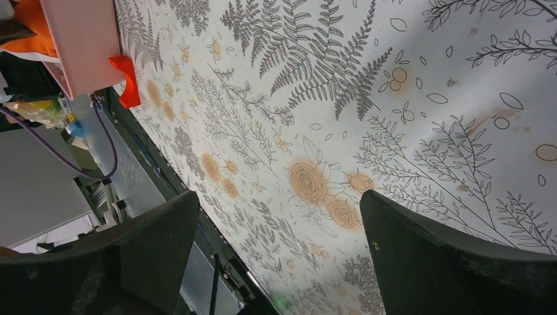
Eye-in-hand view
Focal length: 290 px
How far does the orange cloth at x=29, y=16 sit to either side of the jaws?
0.308 metres left.
Quick one: fingertip distance to the pink tray at x=80, y=19?
Roughly 0.402 metres.
Along the line the hand is pointing, how far ahead of the fingertips does the orange cloth at x=29, y=16 lie?
Roughly 0.276 metres.
